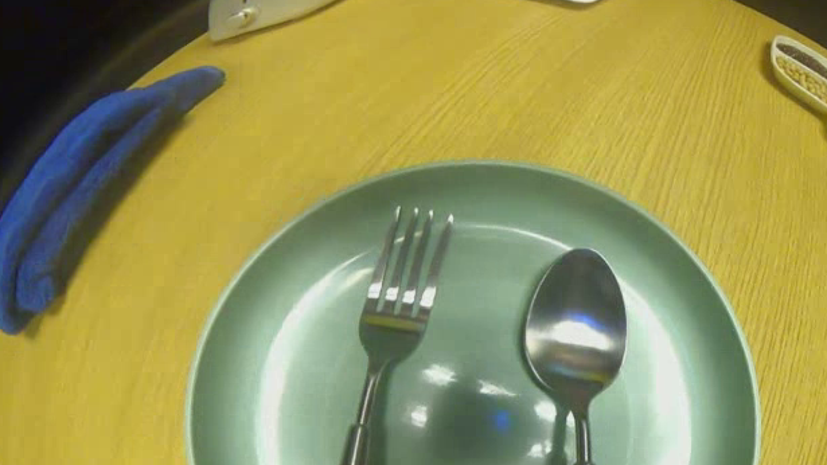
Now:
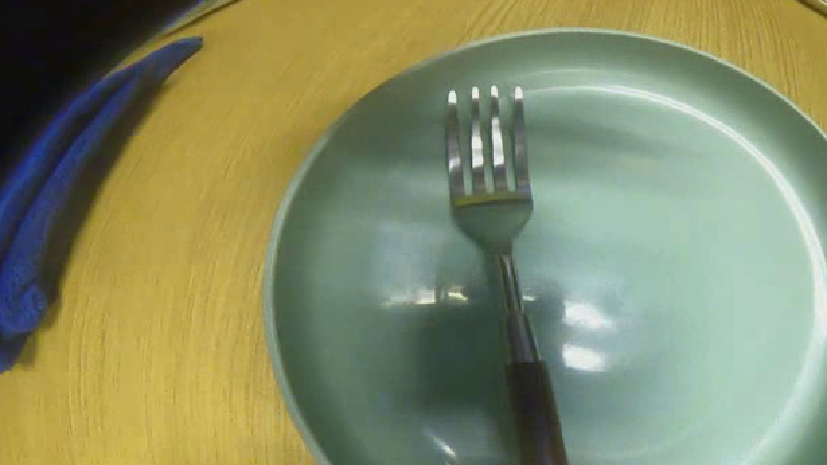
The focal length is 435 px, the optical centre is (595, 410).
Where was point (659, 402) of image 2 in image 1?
out of view
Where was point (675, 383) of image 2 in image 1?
out of view
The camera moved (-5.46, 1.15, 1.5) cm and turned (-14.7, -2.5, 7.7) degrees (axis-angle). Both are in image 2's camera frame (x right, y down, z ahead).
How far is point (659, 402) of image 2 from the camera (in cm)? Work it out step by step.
Match in image 1: out of view, so can't triangulate
Estimated depth ≈ 15.1 cm
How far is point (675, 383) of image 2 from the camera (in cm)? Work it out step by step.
Match in image 1: out of view, so can't triangulate
Estimated depth ≈ 15.1 cm
